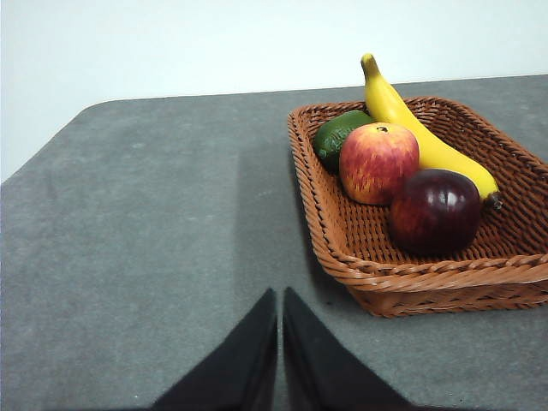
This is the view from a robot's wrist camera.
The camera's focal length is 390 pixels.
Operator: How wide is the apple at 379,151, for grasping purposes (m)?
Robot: 0.067 meters.
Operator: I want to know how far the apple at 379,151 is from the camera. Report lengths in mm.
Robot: 321 millimeters.
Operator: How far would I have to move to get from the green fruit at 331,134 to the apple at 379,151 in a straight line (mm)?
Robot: 80 millimeters.
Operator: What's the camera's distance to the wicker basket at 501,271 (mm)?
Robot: 209 millimeters.
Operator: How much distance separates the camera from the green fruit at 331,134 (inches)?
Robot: 15.3 inches.
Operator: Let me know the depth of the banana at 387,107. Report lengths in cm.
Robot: 40.0 centimeters.
